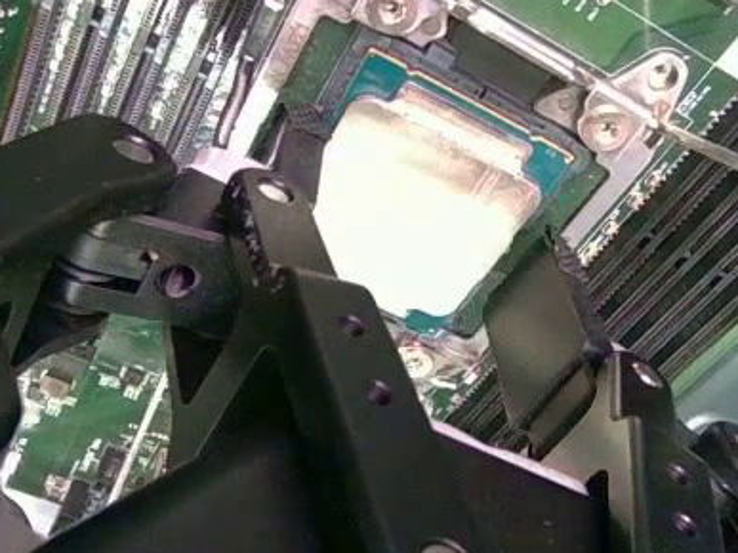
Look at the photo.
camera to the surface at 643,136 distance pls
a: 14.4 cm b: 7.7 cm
a
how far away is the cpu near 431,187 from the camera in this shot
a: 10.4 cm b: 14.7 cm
b
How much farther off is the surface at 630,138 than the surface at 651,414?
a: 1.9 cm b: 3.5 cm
b
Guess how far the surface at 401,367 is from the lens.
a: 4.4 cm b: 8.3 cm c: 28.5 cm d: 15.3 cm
b
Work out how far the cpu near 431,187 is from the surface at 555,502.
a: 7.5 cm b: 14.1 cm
a
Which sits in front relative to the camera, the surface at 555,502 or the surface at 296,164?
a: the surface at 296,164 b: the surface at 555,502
b
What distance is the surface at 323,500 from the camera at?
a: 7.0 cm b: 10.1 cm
a
